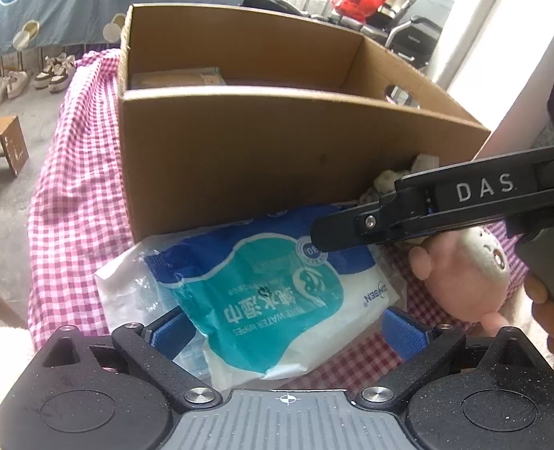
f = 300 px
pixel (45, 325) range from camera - 5.3 inches.
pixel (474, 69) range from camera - 32.0 inches.
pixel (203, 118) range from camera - 5.5 inches.
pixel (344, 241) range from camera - 5.6 inches.
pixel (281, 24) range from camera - 13.9 inches.
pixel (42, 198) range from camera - 7.2 inches.
